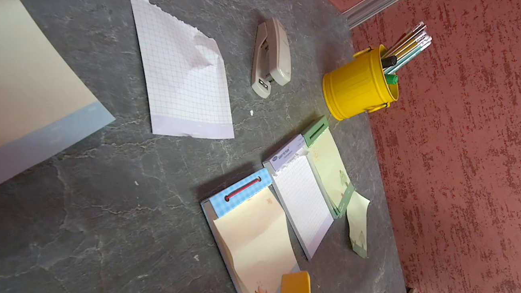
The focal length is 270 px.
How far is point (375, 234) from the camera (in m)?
0.601
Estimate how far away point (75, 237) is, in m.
0.181
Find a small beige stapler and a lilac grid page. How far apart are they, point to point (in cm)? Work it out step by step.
Small beige stapler: at (273, 49), depth ≈ 34.8 cm
Lilac grid page: at (185, 72), depth ≈ 26.7 cm
Offset across the image ≈ 10.1 cm
Depth offset = 34.8 - 26.7 = 8.1 cm
Straight-line distance = sqrt(offset across the image^2 + depth offset^2) = sqrt(10.1^2 + 8.1^2) = 12.9 cm
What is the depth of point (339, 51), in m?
0.630
